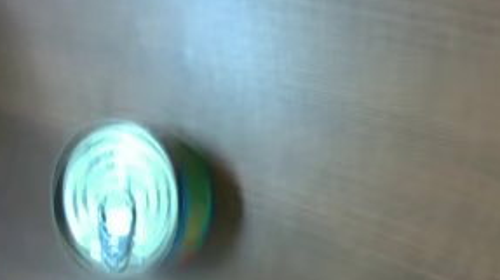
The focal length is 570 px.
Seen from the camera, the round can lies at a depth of 10.8 inches.
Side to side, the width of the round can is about 3.2 inches.
